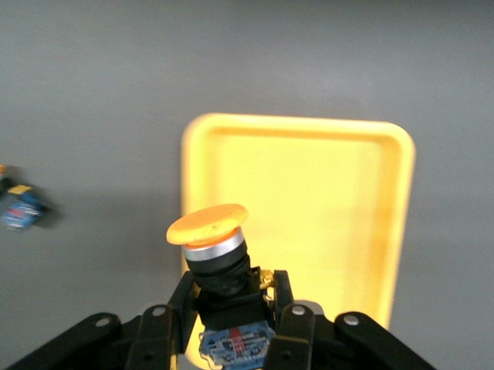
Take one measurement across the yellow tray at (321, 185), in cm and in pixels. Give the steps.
Actual size ≈ 27.0 cm
Opposite edges: (182, 198), (402, 226)
Apparent size = sqrt((402 - 182)^2 + (226 - 198)^2) = 222 px
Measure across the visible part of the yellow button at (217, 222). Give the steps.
Actual size ≈ 3.9 cm
Opposite edges: (168, 239), (247, 213)
Apparent size = sqrt((247 - 168)^2 + (239 - 213)^2) = 83 px
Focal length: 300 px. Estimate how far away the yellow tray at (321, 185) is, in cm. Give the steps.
Distance = focal length * actual size / apparent size = 300 * 27.0 / 222 = 36.5 cm
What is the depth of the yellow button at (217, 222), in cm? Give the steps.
Distance = focal length * actual size / apparent size = 300 * 3.9 / 83 = 14.1 cm
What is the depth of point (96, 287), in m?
0.396
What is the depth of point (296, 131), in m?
0.345
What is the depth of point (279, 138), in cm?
36.3
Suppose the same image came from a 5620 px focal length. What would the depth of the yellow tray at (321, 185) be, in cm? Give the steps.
Distance = focal length * actual size / apparent size = 5620 * 27.0 / 222 = 683.5 cm
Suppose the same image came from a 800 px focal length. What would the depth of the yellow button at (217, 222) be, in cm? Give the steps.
Distance = focal length * actual size / apparent size = 800 * 3.9 / 83 = 37.6 cm
